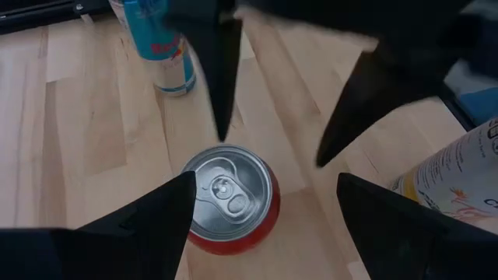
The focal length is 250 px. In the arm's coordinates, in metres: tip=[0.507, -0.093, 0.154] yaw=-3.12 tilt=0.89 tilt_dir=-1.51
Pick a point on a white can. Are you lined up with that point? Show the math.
White can: at (459, 187)
Going straight down, the gripper lands at: (272, 207)
Gap right in the image ≈ 0.128 m
Gap up in the image ≈ 0.020 m
Image right, in the arm's axes = (cos(yaw), sin(yaw)) = (cos(-3.12), sin(-3.12)) = (-1.000, -0.022)
Image up, in the arm's axes = (-sin(yaw), cos(yaw)) = (0.022, -1.000)
Move = gap right * image right + gap up * image up = 0.128 * (-1.000, -0.022) + 0.020 * (0.022, -1.000) = (-0.128, -0.023) m
Goal = tip + move = (0.507, -0.093) + (-0.128, -0.023) = (0.379, -0.116) m
Length of the move = sqrt((-0.128)^2 + (-0.023)^2) = 0.130 m
Lined up (within 0.02 m)? 0.130 >= 0.02, so no
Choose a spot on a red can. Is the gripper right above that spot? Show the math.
Red can: at (230, 204)
Going straight down, the gripper lands at: (272, 207)
Gap right in the image ≈ -0.023 m
Gap up in the image ≈ 0.001 m
Image right, in the arm's axes = (cos(yaw), sin(yaw)) = (cos(-3.12), sin(-3.12)) = (-1.000, -0.022)
Image up, in the arm's axes = (-sin(yaw), cos(yaw)) = (0.022, -1.000)
Move = gap right * image right + gap up * image up = -0.023 * (-1.000, -0.022) + 0.001 * (0.022, -1.000) = (0.023, 0.000) m
Goal = tip + move = (0.507, -0.093) + (0.023, 0.000) = (0.530, -0.093) m
Length of the move = sqrt(0.023^2 + 0.000^2) = 0.023 m
Lined up (within 0.02 m)? 0.023 >= 0.02, so no
